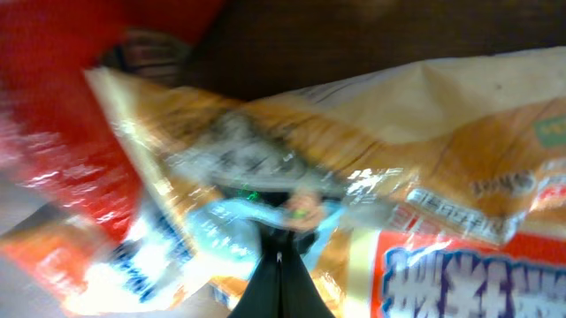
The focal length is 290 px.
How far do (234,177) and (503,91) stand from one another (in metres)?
0.08

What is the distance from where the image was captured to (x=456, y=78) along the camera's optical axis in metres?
0.08

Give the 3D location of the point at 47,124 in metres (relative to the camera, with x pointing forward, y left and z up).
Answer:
(0.076, 0.063, 0.009)

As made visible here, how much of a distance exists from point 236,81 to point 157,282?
78mm

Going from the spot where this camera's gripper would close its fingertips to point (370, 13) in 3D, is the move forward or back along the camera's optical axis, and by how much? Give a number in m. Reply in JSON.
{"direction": "back", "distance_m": 0.017}

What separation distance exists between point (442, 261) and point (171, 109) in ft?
0.32

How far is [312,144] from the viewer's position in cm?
8.1

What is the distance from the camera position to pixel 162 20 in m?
0.08

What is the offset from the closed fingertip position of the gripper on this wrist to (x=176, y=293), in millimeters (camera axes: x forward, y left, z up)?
(15, 41, -18)

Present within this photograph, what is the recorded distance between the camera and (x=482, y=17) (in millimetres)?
74

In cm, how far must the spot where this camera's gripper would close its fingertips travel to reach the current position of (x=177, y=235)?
4.0

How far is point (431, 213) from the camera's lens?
0.290 ft

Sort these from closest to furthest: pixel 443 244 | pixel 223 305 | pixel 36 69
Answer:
pixel 36 69, pixel 443 244, pixel 223 305

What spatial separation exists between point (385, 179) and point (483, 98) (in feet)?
0.11

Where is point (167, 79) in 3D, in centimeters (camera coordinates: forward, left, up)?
(9.0, 3.6, 2.5)

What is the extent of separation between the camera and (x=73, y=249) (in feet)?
0.34

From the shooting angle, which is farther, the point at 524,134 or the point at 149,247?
the point at 149,247

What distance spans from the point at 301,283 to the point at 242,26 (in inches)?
2.86

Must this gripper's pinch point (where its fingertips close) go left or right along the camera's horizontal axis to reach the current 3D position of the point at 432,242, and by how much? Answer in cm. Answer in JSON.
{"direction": "right", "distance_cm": 5.0}

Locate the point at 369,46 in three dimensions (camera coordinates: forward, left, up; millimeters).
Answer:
(82, -25, 32)

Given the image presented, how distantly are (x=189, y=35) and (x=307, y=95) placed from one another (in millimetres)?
40

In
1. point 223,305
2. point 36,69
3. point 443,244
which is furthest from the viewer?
point 223,305

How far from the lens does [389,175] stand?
0.276 ft

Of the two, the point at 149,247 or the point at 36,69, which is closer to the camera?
the point at 36,69

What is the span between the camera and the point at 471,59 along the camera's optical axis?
0.257 feet

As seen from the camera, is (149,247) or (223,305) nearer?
(149,247)

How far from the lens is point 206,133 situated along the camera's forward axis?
0.08 meters
